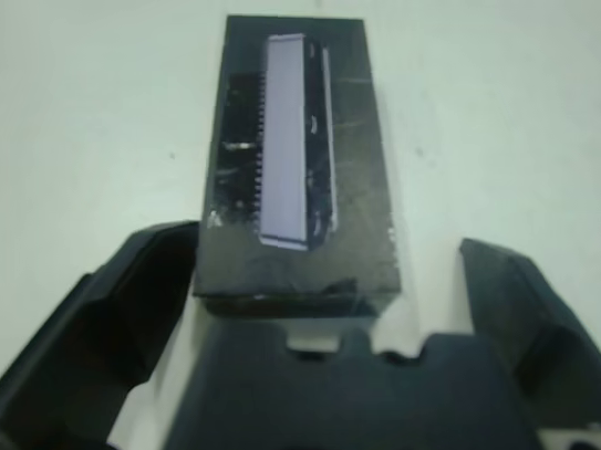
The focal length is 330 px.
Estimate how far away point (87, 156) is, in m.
0.12
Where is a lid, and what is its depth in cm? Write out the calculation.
Location: (293, 166)
Edge pixels: (209, 165), (385, 168)
Size in the image = √((385 - 209)² + (168 - 165)²) = 176 px
Physical size ≈ 5.5 cm
Depth = focal length × physical size / size in the image = 330 × 5.5 / 176 = 10.3 cm
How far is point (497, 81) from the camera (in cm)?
15.0
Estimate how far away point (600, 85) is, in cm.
15.4
